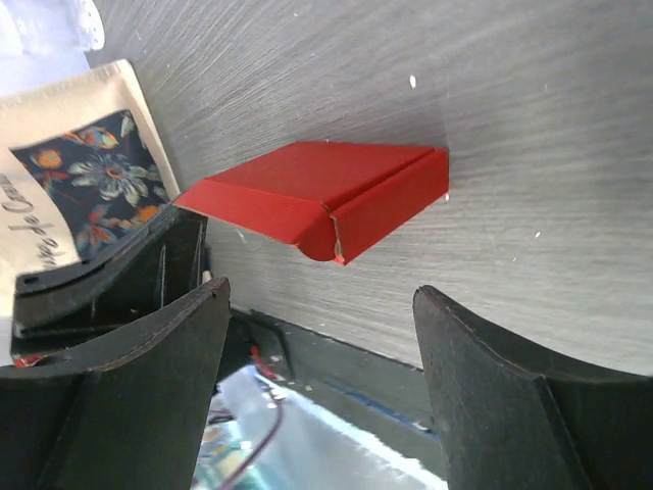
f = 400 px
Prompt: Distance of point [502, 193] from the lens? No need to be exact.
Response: 19cm

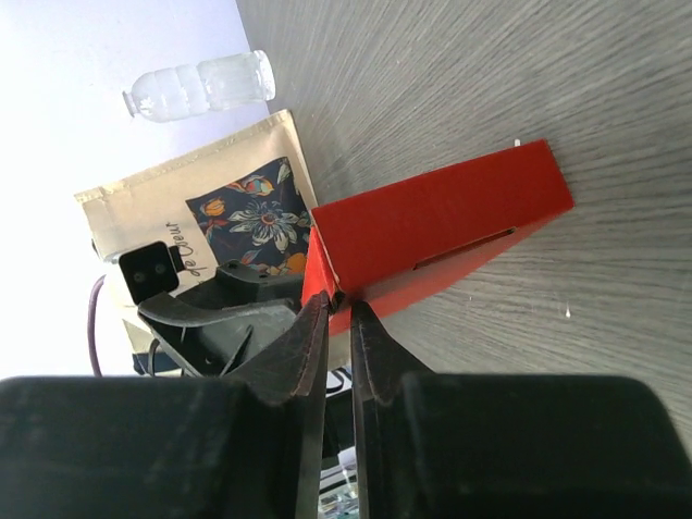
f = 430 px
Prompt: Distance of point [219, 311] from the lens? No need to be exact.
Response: 27cm

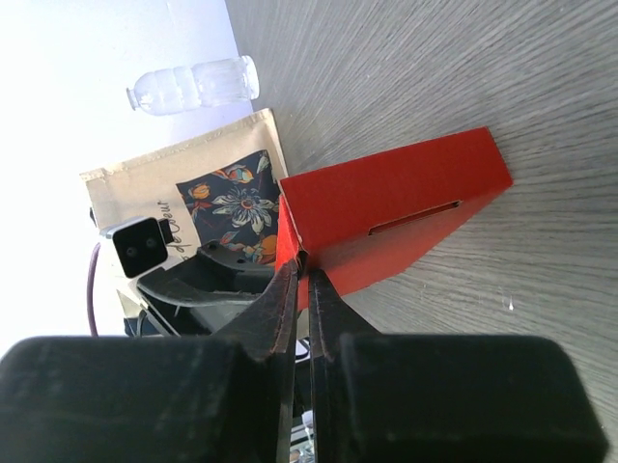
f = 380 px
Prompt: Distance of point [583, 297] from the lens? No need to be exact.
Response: 12cm

